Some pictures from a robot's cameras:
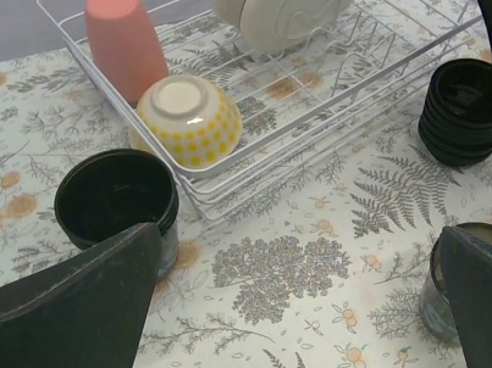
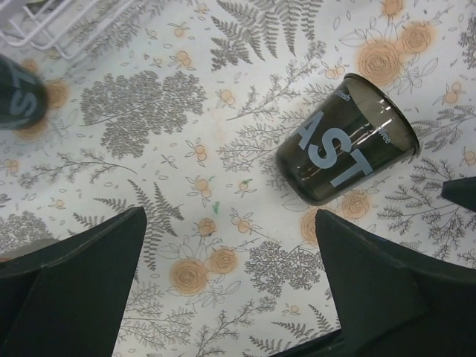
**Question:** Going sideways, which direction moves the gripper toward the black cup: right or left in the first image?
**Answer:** left

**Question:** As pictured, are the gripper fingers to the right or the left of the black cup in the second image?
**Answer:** right

